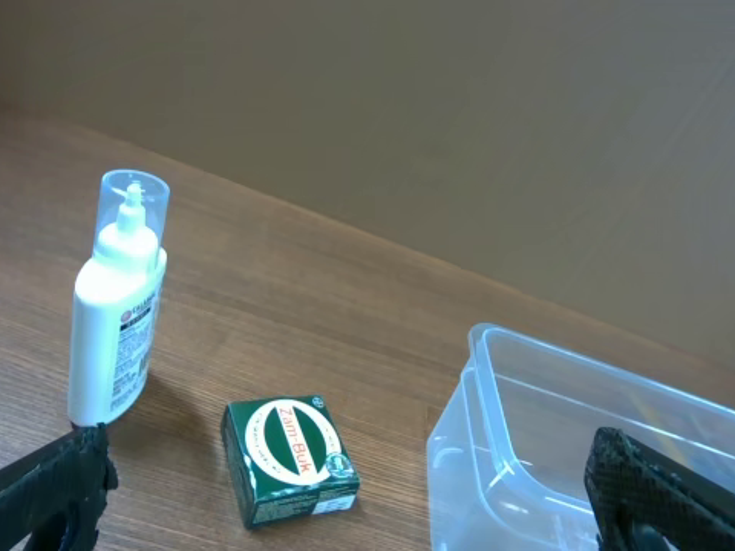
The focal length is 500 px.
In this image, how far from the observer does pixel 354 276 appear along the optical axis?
20.60 inches

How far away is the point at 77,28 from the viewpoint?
1.783 feet

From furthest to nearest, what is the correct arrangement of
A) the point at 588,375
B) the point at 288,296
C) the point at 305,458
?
1. the point at 288,296
2. the point at 588,375
3. the point at 305,458

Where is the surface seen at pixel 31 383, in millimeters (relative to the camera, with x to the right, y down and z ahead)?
(-192, 62, 275)

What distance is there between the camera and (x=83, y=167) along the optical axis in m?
0.51

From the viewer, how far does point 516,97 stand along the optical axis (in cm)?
54.3

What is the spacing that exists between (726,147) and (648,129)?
0.09 meters

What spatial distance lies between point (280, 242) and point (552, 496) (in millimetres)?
388

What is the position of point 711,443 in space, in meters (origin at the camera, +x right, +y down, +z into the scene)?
(0.235, 0.115, 0.344)

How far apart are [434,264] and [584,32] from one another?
29.4 centimetres

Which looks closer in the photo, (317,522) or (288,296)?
(317,522)

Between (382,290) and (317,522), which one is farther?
(382,290)

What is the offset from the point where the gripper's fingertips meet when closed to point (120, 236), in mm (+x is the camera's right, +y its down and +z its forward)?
(-108, -52, 126)

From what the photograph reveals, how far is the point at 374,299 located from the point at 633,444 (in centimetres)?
41.5

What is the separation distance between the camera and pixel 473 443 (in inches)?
9.97

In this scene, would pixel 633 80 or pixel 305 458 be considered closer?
pixel 305 458

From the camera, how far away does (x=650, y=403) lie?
32.9cm

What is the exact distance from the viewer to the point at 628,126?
1.798ft

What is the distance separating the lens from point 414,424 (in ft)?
1.19

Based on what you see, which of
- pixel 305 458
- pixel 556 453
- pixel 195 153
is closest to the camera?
pixel 305 458

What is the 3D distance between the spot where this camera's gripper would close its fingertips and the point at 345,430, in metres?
0.25

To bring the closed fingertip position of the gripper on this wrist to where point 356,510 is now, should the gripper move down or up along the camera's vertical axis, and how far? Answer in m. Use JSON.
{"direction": "down", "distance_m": 0.101}

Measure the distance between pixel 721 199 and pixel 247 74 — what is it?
55.9cm

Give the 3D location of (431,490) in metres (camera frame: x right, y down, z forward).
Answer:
(0.039, 0.135, 0.312)

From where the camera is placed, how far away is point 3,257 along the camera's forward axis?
353 mm

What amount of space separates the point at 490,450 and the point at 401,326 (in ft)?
0.81

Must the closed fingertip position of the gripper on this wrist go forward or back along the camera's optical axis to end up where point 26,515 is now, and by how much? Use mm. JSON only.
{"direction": "back", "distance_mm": 25}
